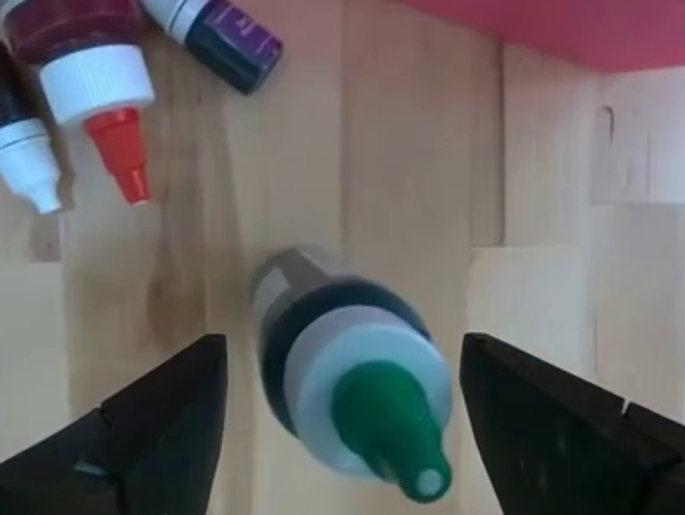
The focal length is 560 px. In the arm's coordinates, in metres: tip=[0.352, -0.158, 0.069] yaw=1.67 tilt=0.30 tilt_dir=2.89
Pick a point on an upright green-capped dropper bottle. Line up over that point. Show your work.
Upright green-capped dropper bottle: at (350, 376)
Where the gripper would land: (357, 368)
Offset right in the image ≈ -0.005 m
Offset up in the image ≈ 0.003 m
Image right, in the arm's axes = (cos(yaw), sin(yaw)) = (cos(1.67), sin(1.67)) = (-0.099, 0.995)
Image up, in the arm's axes = (-sin(yaw), cos(yaw)) = (-0.995, -0.099)
Move = offset right * image right + offset up * image up = -0.005 * (-0.099, 0.995) + 0.003 * (-0.995, -0.099) = (-0.002, -0.005) m
New position = tip + move = (0.352, -0.158) + (-0.002, -0.005) = (0.350, -0.163) m
Distance to move = sqrt((-0.002)^2 + (-0.005)^2) = 0.005 m
Lined up already (within 0.02 m)? 0.005 < 0.02, so yes
